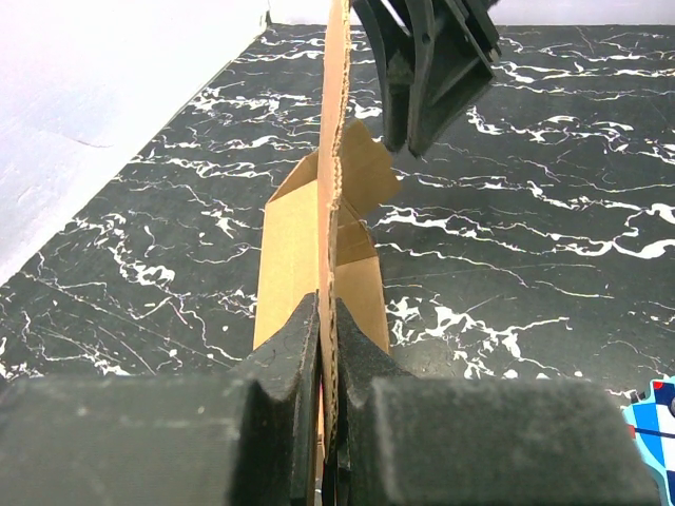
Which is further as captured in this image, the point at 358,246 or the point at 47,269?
the point at 47,269

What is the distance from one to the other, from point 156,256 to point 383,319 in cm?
25.4

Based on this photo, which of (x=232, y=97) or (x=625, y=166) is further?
(x=232, y=97)

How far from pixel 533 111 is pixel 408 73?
0.217 metres

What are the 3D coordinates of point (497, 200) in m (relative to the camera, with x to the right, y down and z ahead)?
(0.158, -0.052, 0.388)

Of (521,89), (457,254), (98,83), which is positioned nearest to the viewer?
(457,254)

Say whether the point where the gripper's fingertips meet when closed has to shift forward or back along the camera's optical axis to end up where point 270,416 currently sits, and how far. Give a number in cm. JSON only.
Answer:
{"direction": "back", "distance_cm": 10.6}

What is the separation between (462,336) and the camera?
1.021ft

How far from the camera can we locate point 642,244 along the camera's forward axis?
1.080 ft

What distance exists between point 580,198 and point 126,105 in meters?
0.572

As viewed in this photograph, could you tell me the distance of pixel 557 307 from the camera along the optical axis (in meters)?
0.311

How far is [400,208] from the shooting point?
0.407m

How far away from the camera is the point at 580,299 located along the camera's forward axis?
0.311 m

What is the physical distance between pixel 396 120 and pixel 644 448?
10.83 inches

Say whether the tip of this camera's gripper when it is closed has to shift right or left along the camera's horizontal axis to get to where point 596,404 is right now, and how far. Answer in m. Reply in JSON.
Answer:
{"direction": "right", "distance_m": 0.023}

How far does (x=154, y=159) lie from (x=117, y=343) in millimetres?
277

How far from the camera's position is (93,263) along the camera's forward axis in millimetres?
447

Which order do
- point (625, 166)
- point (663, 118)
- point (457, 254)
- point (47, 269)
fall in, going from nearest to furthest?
point (457, 254)
point (625, 166)
point (663, 118)
point (47, 269)

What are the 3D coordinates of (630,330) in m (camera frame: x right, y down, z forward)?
(0.213, 0.053, 0.289)

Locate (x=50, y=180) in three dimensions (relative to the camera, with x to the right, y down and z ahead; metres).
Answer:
(-0.343, -0.092, 0.501)

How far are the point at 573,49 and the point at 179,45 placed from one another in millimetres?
556

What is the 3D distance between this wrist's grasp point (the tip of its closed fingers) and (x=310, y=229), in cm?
12.1

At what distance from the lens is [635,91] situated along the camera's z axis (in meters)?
0.445

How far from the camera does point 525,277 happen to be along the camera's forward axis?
332 millimetres

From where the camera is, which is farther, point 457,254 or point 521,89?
point 521,89

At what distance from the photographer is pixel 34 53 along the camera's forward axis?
0.464 meters

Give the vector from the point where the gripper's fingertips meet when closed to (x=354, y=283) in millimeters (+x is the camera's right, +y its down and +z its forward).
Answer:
(23, 4, 198)
